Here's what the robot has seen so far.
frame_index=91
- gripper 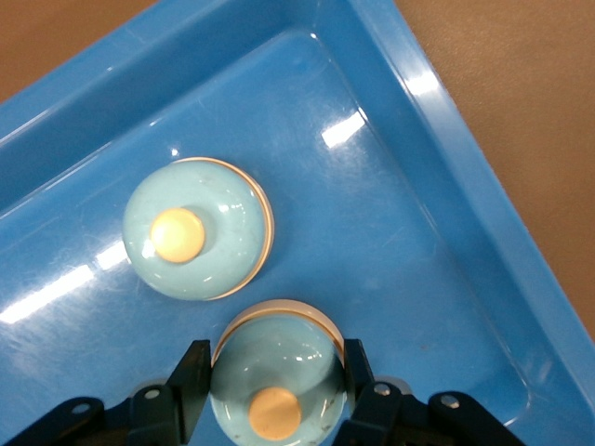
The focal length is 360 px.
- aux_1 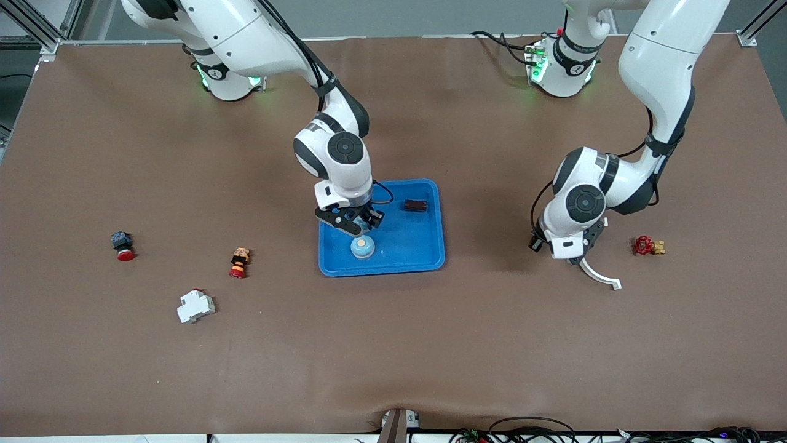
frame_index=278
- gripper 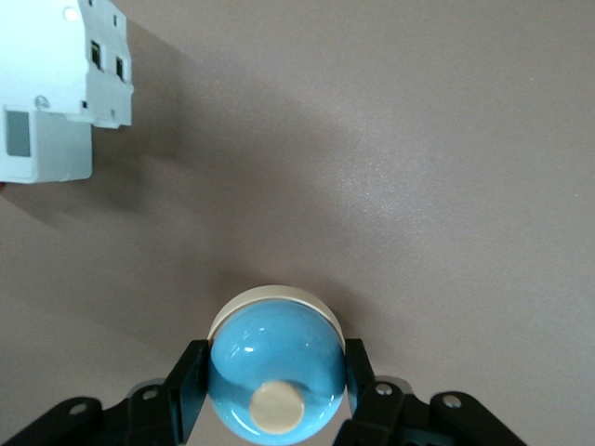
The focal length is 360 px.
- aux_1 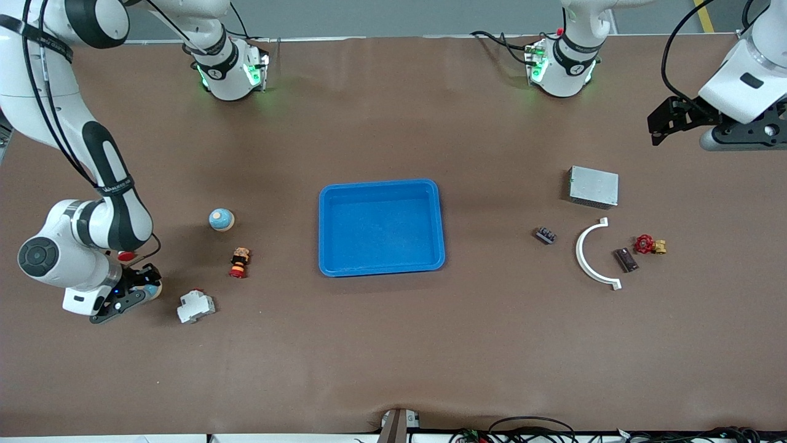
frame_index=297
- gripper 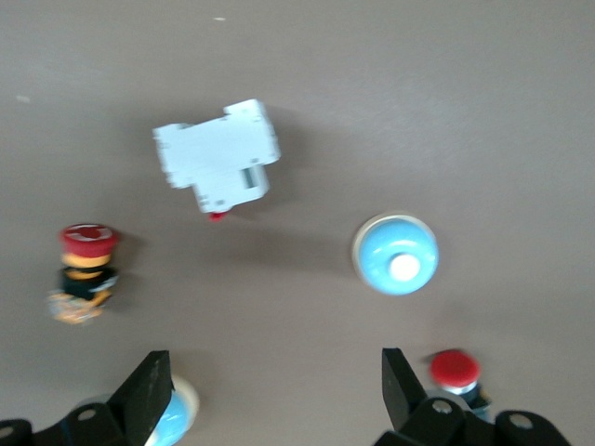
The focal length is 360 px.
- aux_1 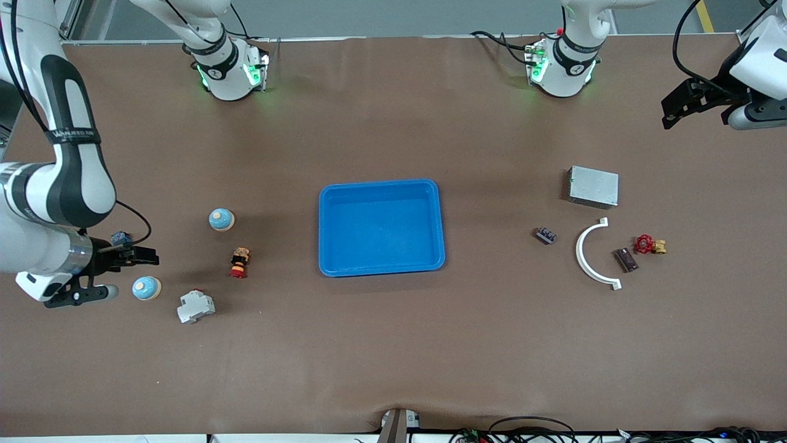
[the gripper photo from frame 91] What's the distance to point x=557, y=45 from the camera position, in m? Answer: Around 0.169 m.
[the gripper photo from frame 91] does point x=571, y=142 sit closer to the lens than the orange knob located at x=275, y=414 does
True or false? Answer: False
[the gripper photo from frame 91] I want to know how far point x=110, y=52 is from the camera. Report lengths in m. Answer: Its depth is about 0.137 m.
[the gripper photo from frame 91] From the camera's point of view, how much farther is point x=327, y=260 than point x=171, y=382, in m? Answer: I'd say 0.054 m.
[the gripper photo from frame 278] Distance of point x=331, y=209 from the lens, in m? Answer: The depth is 0.156 m.
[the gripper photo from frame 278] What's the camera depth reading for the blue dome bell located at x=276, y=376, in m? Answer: About 0.132 m from the camera.
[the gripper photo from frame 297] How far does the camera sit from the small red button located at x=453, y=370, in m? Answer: It's roughly 0.293 m from the lens.
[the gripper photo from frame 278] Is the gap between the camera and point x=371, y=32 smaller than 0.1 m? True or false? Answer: False
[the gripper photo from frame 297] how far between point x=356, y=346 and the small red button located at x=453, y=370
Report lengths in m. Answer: It's about 0.080 m.
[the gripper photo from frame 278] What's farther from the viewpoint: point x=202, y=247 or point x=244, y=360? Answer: The farther one is point x=202, y=247.
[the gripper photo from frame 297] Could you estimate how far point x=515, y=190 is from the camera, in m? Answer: Approximately 0.278 m.
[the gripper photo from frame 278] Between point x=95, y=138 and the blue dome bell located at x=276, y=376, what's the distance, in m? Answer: That's roughly 0.120 m.
